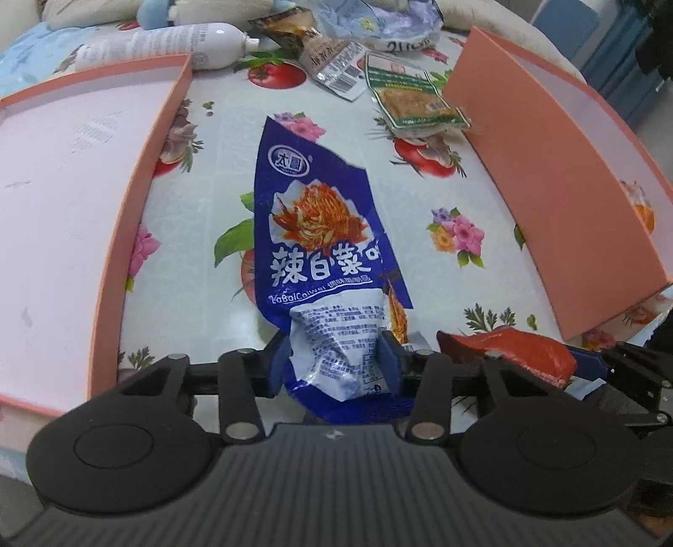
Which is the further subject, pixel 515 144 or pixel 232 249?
pixel 515 144

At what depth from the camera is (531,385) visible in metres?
0.074

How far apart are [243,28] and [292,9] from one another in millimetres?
78

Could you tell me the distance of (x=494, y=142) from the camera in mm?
285

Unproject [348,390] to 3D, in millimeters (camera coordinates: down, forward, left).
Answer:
(58, 138, -6)

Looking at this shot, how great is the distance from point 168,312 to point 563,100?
0.597 metres

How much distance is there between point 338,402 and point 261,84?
12.46 inches

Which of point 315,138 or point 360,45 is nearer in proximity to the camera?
point 315,138

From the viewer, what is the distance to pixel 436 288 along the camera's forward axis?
0.219m

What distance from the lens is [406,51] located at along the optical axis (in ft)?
1.352

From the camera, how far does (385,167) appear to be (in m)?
0.270

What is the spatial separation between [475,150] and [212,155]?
10.91 inches

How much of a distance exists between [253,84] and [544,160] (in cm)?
30.2

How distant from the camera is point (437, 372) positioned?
8.9 cm

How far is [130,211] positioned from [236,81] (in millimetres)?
207

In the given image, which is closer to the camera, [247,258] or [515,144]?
[247,258]

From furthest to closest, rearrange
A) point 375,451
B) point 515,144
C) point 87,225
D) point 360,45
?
point 360,45, point 515,144, point 87,225, point 375,451

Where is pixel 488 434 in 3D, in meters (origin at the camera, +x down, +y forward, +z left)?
(0.036, 0.054, -0.032)

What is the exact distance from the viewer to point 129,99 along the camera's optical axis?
0.250m

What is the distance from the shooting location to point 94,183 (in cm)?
19.8

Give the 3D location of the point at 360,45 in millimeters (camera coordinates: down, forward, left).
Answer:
(-285, 338, -31)

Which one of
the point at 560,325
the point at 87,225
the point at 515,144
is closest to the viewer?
the point at 87,225

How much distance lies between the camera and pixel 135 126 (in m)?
0.234
